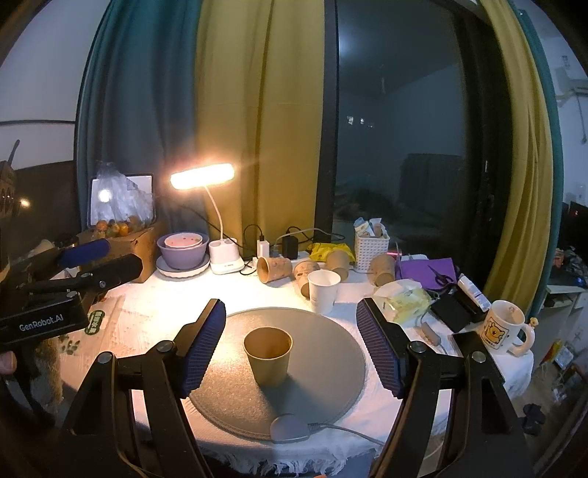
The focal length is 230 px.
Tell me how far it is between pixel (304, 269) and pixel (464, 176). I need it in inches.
39.7

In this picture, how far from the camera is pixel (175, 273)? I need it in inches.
22.4

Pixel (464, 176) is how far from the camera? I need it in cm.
88.5

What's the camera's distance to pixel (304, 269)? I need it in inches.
22.3

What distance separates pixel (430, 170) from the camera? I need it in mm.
833

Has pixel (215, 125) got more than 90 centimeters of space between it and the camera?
no

